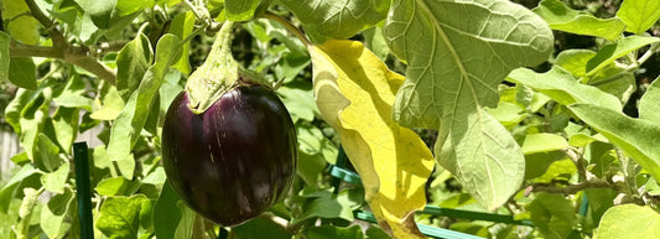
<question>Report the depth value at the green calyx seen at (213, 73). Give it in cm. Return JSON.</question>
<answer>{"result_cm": 97.2}</answer>
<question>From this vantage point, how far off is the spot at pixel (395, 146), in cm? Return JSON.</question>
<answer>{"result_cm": 95.0}</answer>
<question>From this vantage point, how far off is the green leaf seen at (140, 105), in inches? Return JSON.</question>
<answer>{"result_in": 35.7}</answer>
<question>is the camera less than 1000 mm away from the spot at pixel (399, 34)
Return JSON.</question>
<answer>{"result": true}</answer>
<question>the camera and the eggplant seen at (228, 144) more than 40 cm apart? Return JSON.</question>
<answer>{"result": true}</answer>
